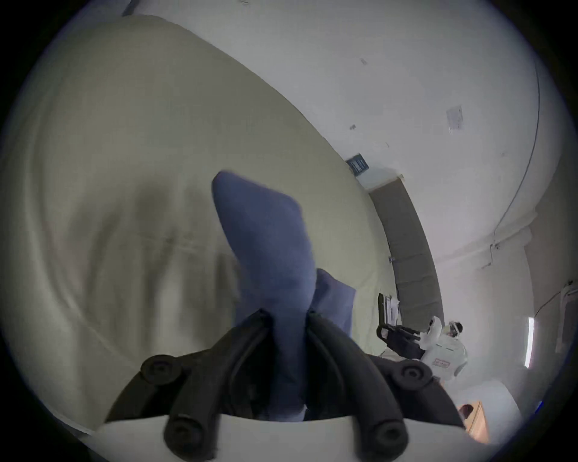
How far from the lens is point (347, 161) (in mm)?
1144

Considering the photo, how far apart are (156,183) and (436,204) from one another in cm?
235.0

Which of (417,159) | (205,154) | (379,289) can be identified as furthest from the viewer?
(417,159)

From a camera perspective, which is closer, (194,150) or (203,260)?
(203,260)

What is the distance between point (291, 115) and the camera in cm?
63.7

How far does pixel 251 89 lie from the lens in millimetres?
456

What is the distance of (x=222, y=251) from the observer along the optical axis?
212 mm

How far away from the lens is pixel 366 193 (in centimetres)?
114.1

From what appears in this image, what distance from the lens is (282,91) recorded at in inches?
27.99

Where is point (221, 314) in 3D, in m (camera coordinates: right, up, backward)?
(-0.082, -0.101, -0.181)

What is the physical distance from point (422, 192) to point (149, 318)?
2010 millimetres

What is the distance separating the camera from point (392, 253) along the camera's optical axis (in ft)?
3.216

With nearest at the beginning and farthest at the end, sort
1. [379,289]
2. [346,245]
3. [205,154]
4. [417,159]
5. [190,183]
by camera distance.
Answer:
[190,183] < [205,154] < [346,245] < [379,289] < [417,159]

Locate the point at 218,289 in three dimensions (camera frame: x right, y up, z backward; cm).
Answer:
(-8.7, -7.2, -19.0)

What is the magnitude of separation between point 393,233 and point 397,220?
0.110 metres

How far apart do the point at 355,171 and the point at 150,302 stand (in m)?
1.386

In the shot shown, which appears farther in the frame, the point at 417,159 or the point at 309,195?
the point at 417,159

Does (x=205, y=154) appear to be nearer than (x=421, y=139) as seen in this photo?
Yes

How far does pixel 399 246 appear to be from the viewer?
96.7 cm

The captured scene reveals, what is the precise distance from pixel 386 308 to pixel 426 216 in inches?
68.46

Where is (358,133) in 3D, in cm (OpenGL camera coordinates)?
(45.1, 63.8, -93.1)

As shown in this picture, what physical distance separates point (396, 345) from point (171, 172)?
0.488m

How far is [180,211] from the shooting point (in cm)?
18.2
